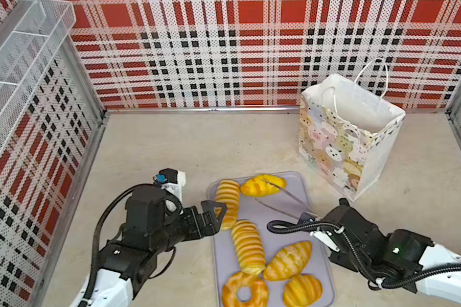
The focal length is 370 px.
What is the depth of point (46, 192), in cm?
98.9
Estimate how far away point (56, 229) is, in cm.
102.0
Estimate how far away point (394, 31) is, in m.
1.06
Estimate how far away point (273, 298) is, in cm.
85.3
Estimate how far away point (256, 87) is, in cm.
124.2
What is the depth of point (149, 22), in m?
1.02
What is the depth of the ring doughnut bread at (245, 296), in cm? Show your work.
Edges: (221, 296), (269, 296)
Real span ≈ 10.8 cm
Span in pixels = 269 - 221 = 48 px
Depth = focal length · real span / span in pixels = 370 · 10.8 / 48 = 83.3 cm
